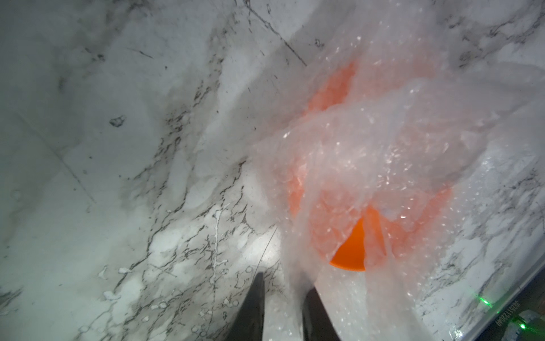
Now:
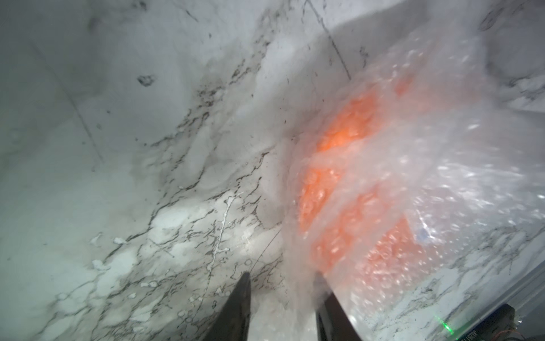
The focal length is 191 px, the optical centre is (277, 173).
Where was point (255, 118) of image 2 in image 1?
[225, 131]
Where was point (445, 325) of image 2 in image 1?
[481, 299]
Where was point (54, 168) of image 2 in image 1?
[54, 217]
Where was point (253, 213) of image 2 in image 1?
[243, 222]
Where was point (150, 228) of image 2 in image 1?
[149, 253]
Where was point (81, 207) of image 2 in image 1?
[83, 246]
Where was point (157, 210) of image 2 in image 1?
[152, 236]
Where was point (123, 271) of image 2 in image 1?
[133, 297]
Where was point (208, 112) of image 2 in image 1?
[179, 137]
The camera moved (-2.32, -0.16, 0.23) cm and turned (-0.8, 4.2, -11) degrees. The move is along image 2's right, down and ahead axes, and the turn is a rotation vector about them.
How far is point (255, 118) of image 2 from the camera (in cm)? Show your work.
Match in image 1: (225, 131)
Lens distortion: small
With the camera's turn undone = (225, 131) rotated by (0.8, -4.2, 11) degrees = (219, 117)
Disparity in x = 219 - 255 = -36 px
Pixels from centre = 219 - 277 = -58 px
Depth = (focal length · move right - pixels from centre · move ahead) / disparity = (191 · (-2.32) - (-58) · 0.23) / (-36) = (-443.12 - (-13.34)) / (-36) = -429.78 / (-36) = 11.9 cm
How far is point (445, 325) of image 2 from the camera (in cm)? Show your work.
Match in image 1: (481, 299)
Lens distortion: small, but non-square pixels can throw off triangulation
Depth ≈ 26.8 cm
